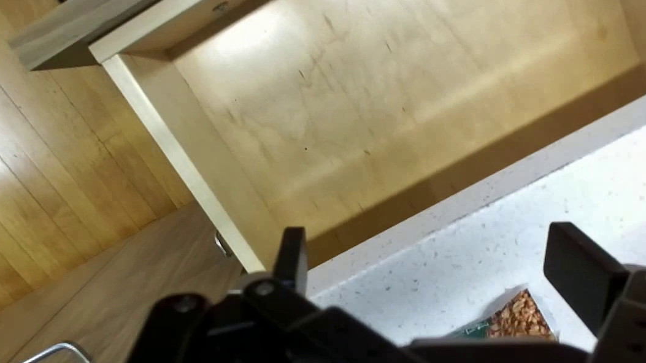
Input: Looking from the camera, how much further away is point 64,259 than point 320,322? Answer in a sentence.
Output: The gap is 43.4 inches.
Input: Looking from the camera, how much further away is point 184,241 than point 475,140? Answer in a sentence.
Output: The gap is 13.0 inches.
Input: Looking from the camera, how much further away is point 280,136 than point 627,240? Answer in a sentence.
Output: The gap is 5.5 inches.
